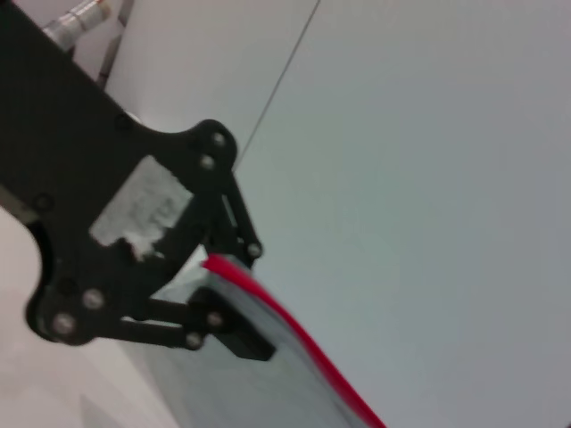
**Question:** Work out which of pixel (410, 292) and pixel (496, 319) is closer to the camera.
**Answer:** pixel (496, 319)

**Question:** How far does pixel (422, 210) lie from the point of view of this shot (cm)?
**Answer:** 44.9 cm

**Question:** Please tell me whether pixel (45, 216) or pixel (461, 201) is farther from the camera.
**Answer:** pixel (461, 201)

